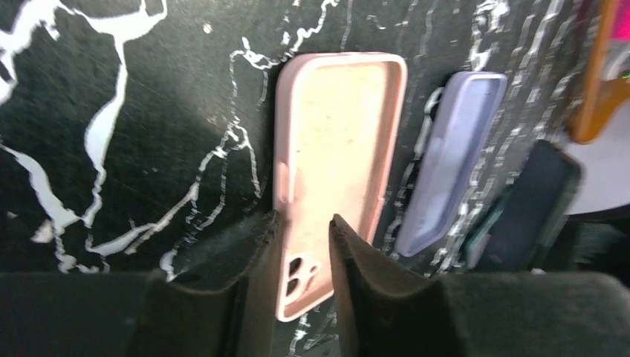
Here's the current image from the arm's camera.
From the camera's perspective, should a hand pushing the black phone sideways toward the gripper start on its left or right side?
right
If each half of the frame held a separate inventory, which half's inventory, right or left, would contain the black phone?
right
